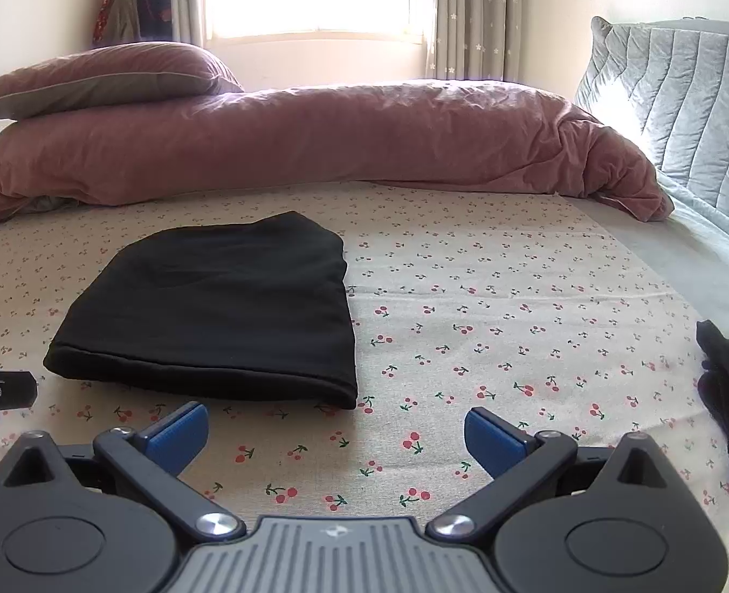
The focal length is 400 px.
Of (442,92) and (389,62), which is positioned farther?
(389,62)

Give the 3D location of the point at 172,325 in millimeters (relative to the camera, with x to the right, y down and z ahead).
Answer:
(-149, 22, 289)

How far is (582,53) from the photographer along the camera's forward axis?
4.903 feet

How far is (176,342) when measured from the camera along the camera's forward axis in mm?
270

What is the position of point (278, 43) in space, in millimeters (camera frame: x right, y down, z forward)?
(-485, -1523, 2040)

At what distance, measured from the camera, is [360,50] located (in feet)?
6.90

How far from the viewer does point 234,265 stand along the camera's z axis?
0.39m

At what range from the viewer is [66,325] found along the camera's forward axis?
0.827 feet

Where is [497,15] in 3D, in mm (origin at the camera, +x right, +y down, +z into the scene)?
(822, -1682, 1886)

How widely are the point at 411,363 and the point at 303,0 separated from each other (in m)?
2.46

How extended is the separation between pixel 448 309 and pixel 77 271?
45.6cm

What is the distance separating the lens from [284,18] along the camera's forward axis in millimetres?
1967

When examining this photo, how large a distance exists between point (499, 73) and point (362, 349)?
2408 millimetres

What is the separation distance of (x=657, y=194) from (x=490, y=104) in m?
0.41

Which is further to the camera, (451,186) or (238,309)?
(451,186)

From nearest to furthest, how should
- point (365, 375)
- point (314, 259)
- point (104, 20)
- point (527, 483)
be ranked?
point (527, 483), point (365, 375), point (314, 259), point (104, 20)

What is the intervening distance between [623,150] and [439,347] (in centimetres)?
71.9

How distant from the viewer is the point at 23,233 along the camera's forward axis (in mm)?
528

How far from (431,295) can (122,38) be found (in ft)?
7.66

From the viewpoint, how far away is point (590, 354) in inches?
12.89

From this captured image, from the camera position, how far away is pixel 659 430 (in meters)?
0.24

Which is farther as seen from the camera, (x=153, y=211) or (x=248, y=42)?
(x=248, y=42)

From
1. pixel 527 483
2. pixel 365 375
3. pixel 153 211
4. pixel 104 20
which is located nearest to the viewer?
pixel 527 483
